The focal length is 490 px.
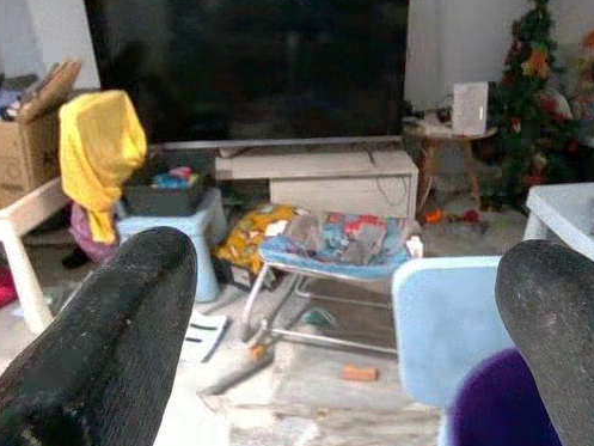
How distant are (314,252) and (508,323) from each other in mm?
1326

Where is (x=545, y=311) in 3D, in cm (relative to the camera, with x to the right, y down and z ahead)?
(4.2, 1.5, 8.0)

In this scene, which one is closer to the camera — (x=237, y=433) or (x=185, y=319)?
(x=185, y=319)

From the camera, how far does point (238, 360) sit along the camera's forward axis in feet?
4.389

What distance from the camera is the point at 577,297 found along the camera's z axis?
0.240ft

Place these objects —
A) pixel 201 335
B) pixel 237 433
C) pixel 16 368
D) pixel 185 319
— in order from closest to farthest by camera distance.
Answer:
1. pixel 16 368
2. pixel 185 319
3. pixel 237 433
4. pixel 201 335

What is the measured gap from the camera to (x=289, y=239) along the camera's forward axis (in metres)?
1.351

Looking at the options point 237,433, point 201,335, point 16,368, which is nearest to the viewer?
point 16,368

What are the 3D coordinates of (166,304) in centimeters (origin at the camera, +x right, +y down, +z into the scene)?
(-2.2, 1.4, 8.3)

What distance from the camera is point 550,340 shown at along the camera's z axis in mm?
80

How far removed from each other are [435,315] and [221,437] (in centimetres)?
74.4

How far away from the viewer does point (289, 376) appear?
1281mm

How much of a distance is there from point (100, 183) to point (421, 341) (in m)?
1.114

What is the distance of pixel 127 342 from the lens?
0.067 metres

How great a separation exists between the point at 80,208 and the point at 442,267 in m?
1.220

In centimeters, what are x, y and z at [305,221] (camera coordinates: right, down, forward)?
(2.6, -0.4, 151.3)

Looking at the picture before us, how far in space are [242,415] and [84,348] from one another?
1.202 meters

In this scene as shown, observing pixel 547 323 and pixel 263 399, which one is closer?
pixel 547 323

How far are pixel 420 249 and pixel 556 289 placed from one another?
1195mm

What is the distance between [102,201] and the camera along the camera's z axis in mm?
1417

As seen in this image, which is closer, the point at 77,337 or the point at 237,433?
the point at 77,337

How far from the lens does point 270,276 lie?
1.629 m

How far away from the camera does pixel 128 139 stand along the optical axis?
1574mm
